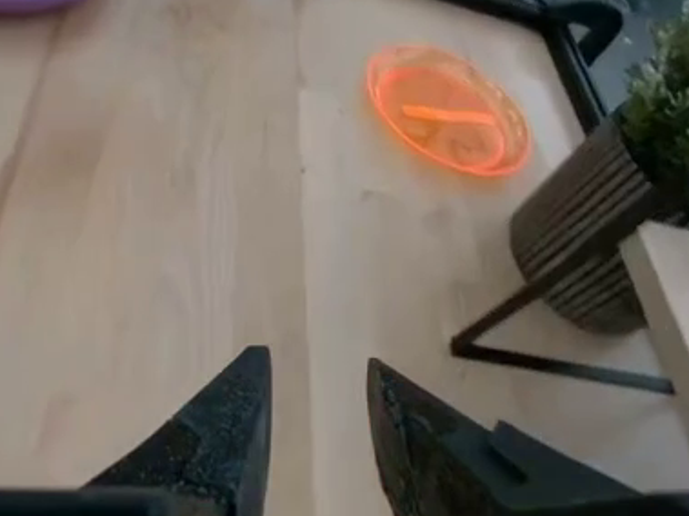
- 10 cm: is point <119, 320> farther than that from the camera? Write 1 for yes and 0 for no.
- 1
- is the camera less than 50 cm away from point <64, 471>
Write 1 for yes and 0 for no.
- 1
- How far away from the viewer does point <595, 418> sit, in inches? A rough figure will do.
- 16 in.
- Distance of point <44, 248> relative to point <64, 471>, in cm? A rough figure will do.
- 12 cm.
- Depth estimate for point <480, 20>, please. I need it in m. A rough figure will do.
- 0.66 m.
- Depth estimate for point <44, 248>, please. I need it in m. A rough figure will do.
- 0.31 m.
